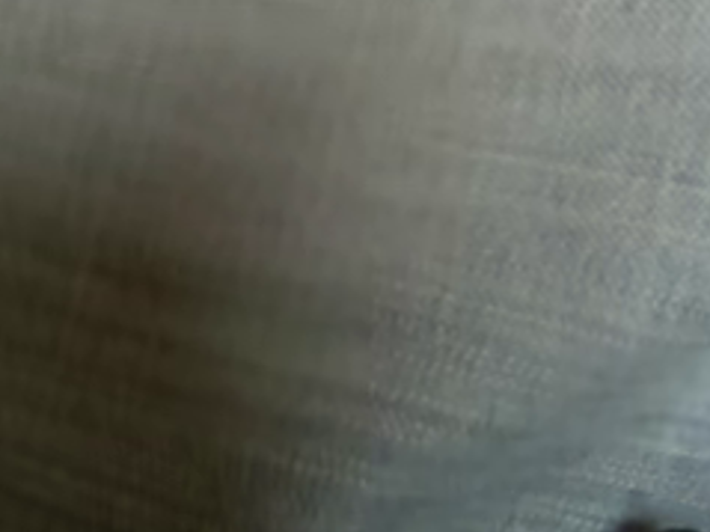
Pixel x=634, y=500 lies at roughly 10.9 centimeters from the camera.
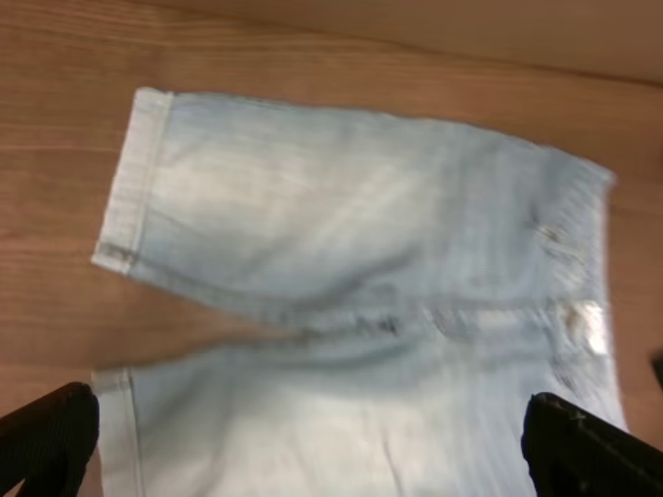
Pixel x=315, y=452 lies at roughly 43.7 centimeters from the camera.
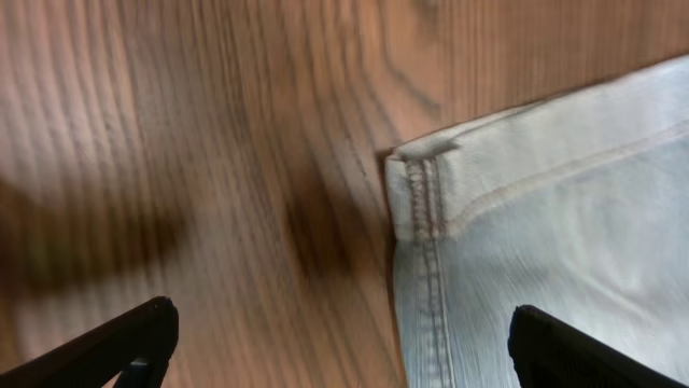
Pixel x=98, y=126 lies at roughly 13.5 centimeters from the camera.
